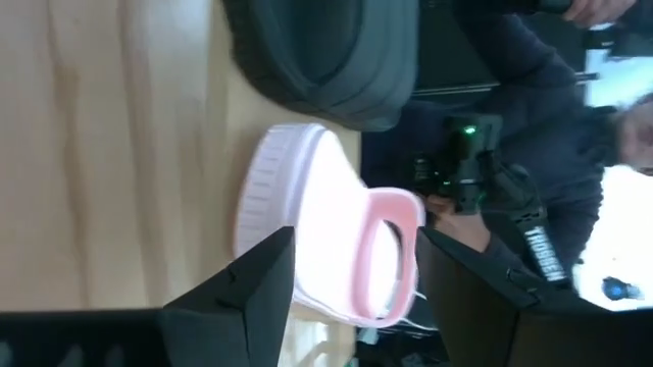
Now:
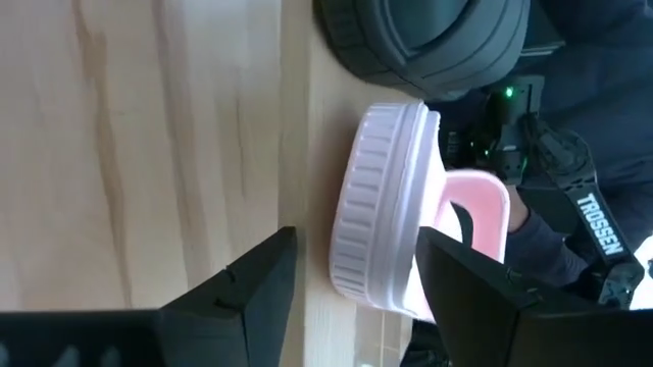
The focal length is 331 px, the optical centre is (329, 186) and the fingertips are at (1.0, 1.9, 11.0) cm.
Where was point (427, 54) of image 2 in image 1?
[324, 85]
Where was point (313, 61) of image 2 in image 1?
[231, 92]
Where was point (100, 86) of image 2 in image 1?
[70, 114]
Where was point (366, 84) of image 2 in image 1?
[288, 112]
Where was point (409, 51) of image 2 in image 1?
[310, 82]
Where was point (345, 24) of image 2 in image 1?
[250, 60]
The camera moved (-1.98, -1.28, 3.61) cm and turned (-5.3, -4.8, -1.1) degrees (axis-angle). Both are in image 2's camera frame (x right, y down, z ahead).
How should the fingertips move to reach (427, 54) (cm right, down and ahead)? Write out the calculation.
Same point in image 1: (324, 85)
Lens distortion: small
Corrected for the turn = (324, 85) rotated by (5.3, 4.8, 1.1) degrees = (354, 50)
Disparity in x = 354 - 427 = -73 px
Pixels from centre = 354 - 329 = 25 px
Depth = (focal length * move right - pixels from centre * move ahead) / disparity = (331 * (-1.98) - 25 * 3.61) / (-73) = (-655.38 - 90.25) / (-73) = -745.63 / (-73) = 10.2 cm
Right of the camera = (x - centre x) * depth / focal length = (427 - 329) * 10.2 / 331 = 3.0 cm
Down from the camera = (y - centre y) * depth / focal length = (54 - 186) * 10.2 / 331 = -4.1 cm
Offset = (right, down, depth) - fingertips = (3.0, -4.1, 10.2) - (1.0, 1.9, 11.0) = (2.0, -6.0, -0.8) cm
Between the fingers? no
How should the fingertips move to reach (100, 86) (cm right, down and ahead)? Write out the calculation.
Same point in image 1: (70, 114)
Lens distortion: small
Corrected for the turn = (70, 114) rotated by (5.3, 4.8, 1.1) degrees = (108, 82)
Disparity in x = 108 - 100 = 8 px, too small to triangulate
Depth by eye ~ 19.0 cm
Right of the camera ~ -13.3 cm
Down from the camera ~ -5.8 cm
Offset = (right, down, depth) - fingertips = (-13.3, -5.8, 19.0) - (1.0, 1.9, 11.0) = (-14.3, -7.7, 8.0) cm
Between the fingers? no
